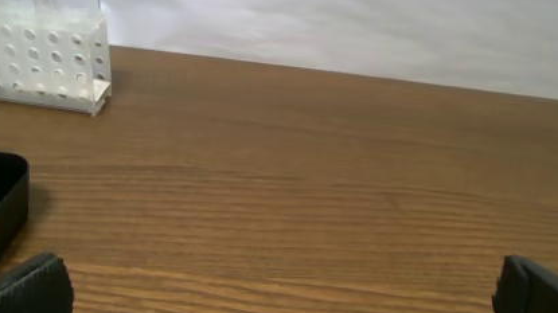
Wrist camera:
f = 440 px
Input: Where does the rack at column 3, row 55 sit, left or right, with respect to the gripper?
Output: left
Input: Determine the axial distance between the fingertips and the rack at column 3, row 55. Report lengths in cm.
Output: 33.3 cm
